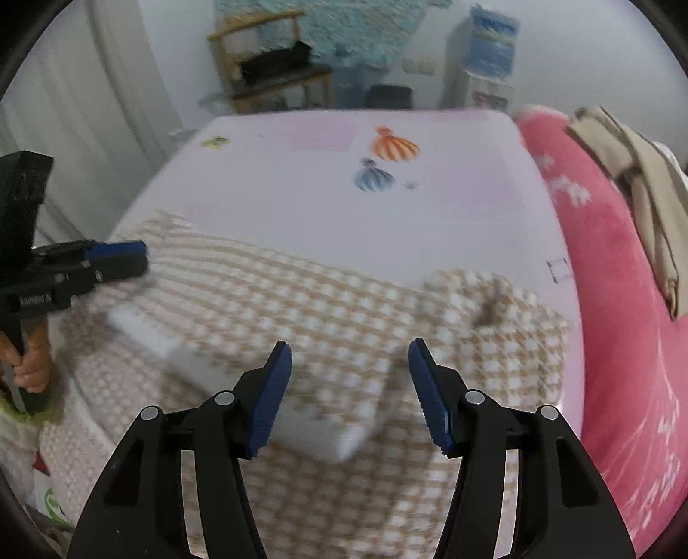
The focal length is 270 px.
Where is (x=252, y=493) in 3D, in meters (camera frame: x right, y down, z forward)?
(-0.053, 0.114, 0.103)

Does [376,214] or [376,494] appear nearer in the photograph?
[376,494]

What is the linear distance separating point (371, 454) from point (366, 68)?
1600 mm

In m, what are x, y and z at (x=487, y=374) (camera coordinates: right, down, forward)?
(0.072, 0.048, 0.119)

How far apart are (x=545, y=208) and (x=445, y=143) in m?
0.152

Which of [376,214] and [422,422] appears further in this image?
[376,214]

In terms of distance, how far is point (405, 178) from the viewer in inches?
10.43

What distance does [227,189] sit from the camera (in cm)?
28.6

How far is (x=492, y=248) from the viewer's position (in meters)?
0.198

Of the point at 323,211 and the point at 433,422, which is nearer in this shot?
the point at 433,422

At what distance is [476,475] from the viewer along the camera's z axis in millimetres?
45

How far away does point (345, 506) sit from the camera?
98 mm

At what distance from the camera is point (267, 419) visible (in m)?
0.078

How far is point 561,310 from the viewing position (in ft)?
0.509

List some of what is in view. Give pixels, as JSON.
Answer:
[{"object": "pink blanket", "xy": [624, 301]}]

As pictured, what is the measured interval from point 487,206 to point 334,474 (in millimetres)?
250

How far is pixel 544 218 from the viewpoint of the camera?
20.3 cm

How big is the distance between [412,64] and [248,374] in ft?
5.338
